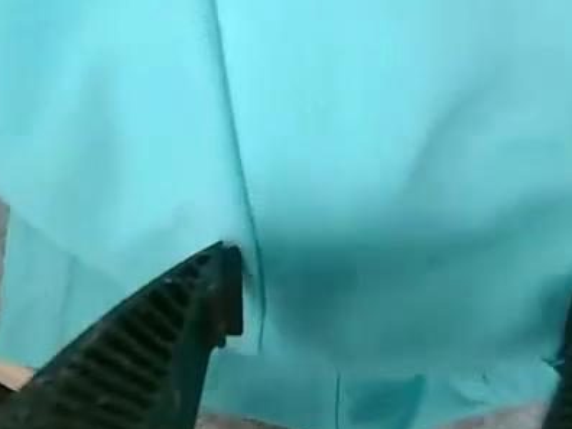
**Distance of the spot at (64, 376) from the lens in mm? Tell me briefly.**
Close to 93mm.

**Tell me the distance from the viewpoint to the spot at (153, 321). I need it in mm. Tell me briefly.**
Maybe 107mm.

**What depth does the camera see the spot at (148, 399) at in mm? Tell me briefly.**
Its depth is about 93mm.

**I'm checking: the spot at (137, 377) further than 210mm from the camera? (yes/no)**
no

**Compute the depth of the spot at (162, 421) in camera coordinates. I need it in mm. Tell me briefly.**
It's 94mm away.

